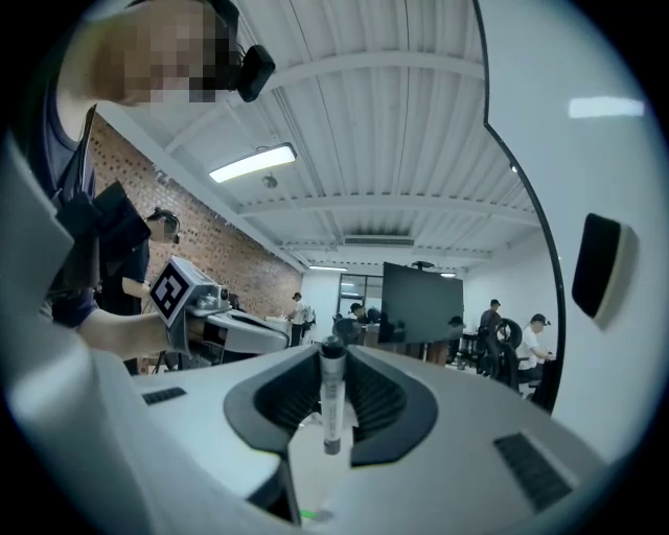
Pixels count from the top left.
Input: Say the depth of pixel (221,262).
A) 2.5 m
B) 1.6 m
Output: A)
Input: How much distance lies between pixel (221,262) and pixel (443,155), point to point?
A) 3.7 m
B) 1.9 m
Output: A)
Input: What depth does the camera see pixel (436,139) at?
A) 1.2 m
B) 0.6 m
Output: A)
